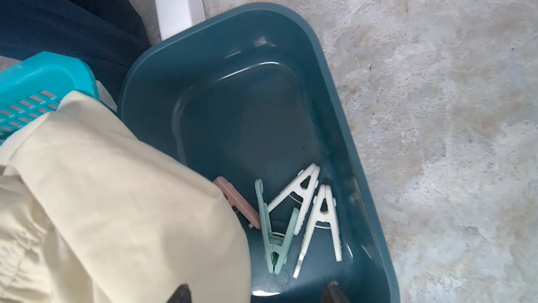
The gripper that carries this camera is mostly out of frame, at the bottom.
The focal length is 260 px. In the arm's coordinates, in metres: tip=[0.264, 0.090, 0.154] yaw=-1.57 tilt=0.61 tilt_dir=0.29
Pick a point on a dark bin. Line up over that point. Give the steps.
Dark bin: pixel (354, 164)
Spot straight below the gripper: (292, 236)
Error right in the image ≈ 0.045 m
Error up in the image ≈ 0.053 m
Image right, in the arm's axes = (cos(yaw), sin(yaw)) = (cos(-1.57), sin(-1.57)) = (0.001, -1.000)
Image up, in the arm's axes = (-sin(yaw), cos(yaw)) = (1.000, 0.001)
Move = error right × image right + error up × image up = 0.045 × (0.001, -1.000) + 0.053 × (1.000, 0.001) = (0.053, -0.045) m
Goal = tip + move = (0.264, 0.090) + (0.053, -0.045) = (0.317, 0.045) m
Distance to move = √(0.053² + (-0.045)²) = 0.070 m
Lined up to begin with (within 0.02 m)? 0.070 ≥ 0.02, so no
